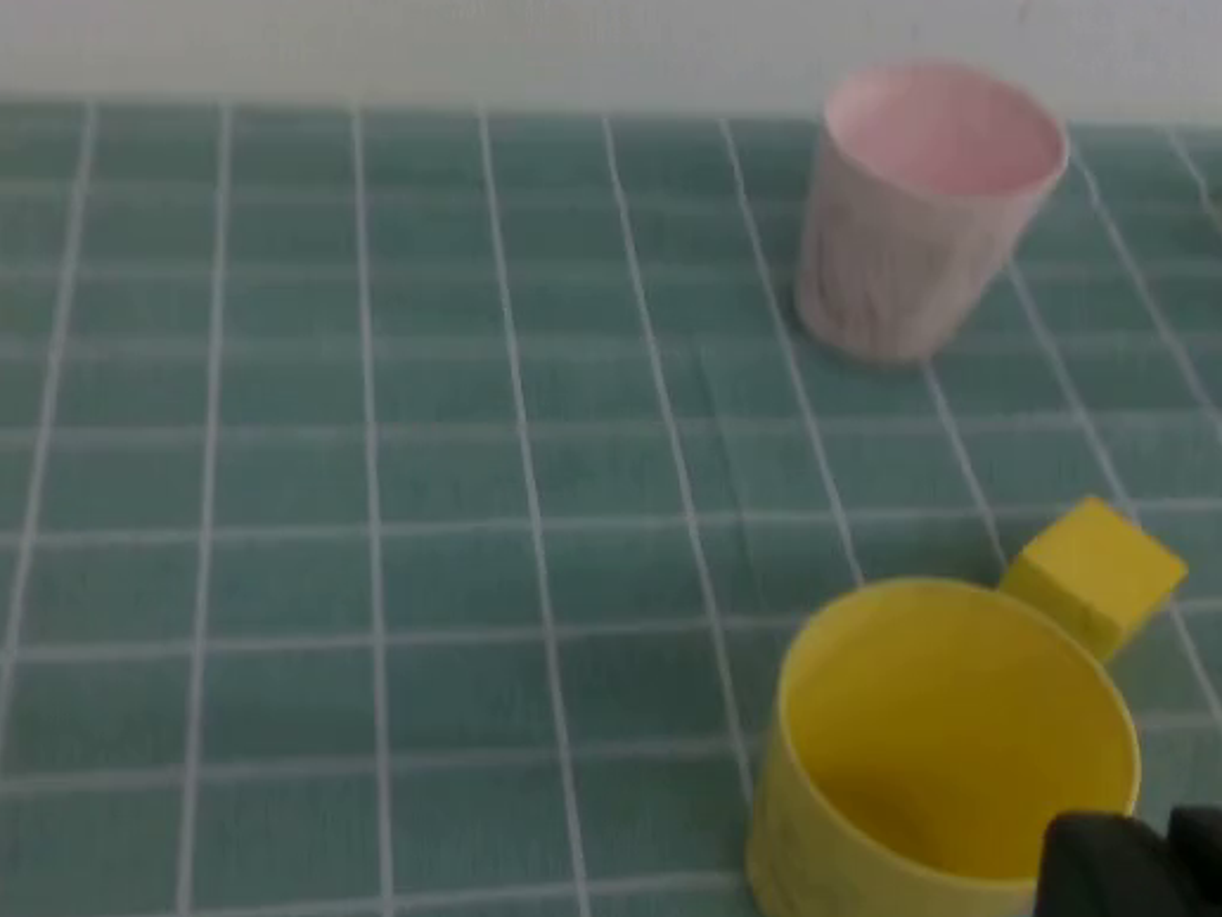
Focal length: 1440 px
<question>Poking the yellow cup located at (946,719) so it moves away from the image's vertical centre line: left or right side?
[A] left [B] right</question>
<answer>A</answer>
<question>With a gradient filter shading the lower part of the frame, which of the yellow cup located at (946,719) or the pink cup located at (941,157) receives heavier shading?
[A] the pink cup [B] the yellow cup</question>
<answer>B</answer>
